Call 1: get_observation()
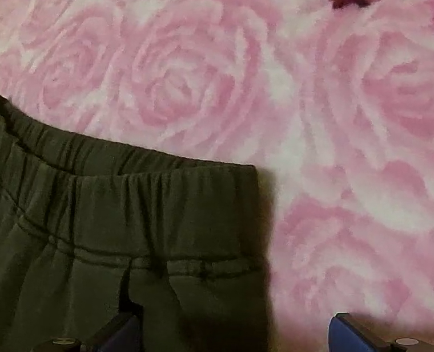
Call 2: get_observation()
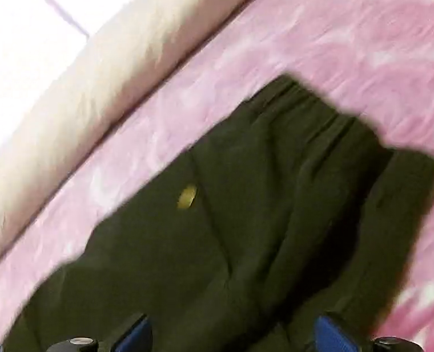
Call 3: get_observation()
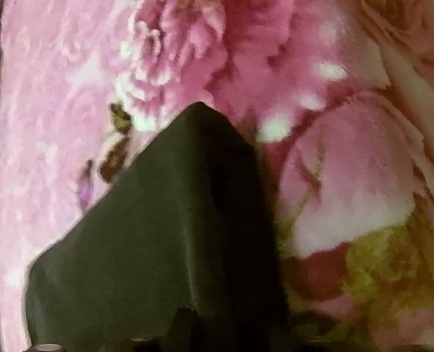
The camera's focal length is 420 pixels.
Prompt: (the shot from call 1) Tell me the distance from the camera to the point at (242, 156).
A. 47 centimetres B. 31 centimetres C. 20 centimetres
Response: C

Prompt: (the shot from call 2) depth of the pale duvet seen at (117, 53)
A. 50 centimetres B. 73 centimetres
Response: B

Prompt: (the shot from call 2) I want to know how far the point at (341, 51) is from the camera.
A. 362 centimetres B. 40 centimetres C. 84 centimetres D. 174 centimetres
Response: B

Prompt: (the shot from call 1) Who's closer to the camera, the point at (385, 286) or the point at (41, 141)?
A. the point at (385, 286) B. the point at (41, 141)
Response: A

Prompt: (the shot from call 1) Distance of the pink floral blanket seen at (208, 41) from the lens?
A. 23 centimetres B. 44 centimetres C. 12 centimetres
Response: A

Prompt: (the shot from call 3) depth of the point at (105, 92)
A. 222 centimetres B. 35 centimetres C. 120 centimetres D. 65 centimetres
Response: B

